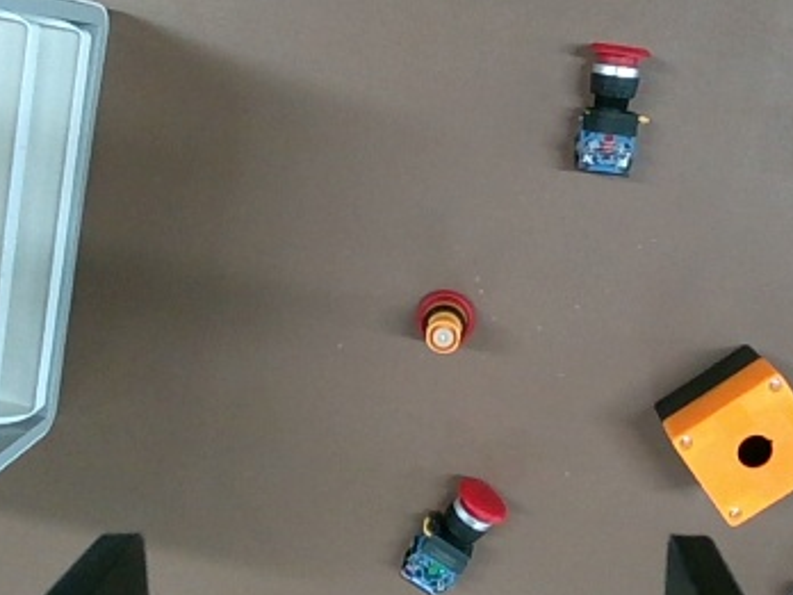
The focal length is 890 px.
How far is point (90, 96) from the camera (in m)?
0.55
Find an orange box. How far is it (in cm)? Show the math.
Location: (739, 425)
Edge pixels: (703, 372), (784, 496)
Size in the image = sqrt((784 - 703)^2 + (496 - 372)^2) = 148 px
Physical size: about 9.1 cm
Depth = focal length * physical size / size in the image = 890 * 9.1 / 148 = 54.7 cm
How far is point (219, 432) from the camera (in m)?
0.60
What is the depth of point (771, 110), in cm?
56.0
